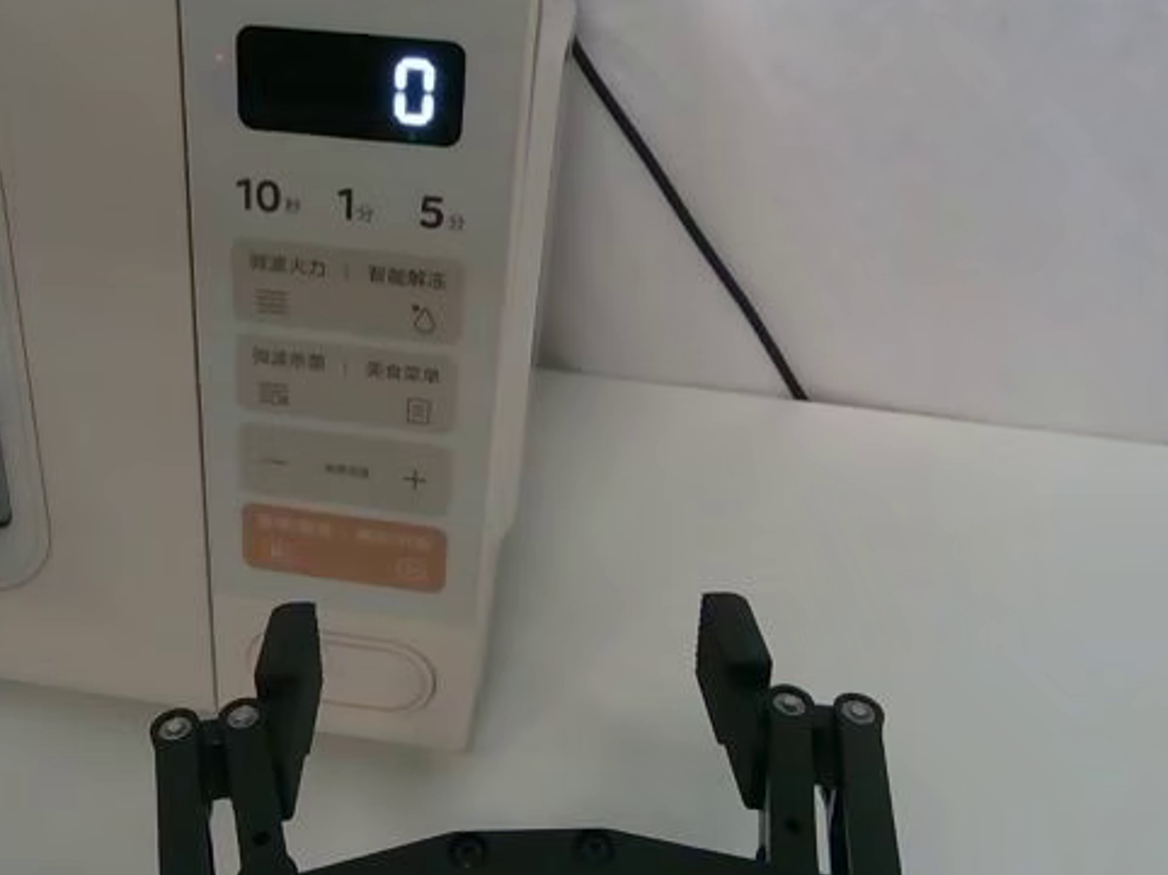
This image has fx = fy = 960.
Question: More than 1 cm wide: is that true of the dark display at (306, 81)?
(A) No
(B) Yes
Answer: (B) Yes

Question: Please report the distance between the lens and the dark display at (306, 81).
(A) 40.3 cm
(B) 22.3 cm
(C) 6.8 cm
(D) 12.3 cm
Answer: (B) 22.3 cm

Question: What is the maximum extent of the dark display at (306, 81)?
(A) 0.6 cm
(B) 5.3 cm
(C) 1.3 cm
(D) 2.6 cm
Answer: (B) 5.3 cm

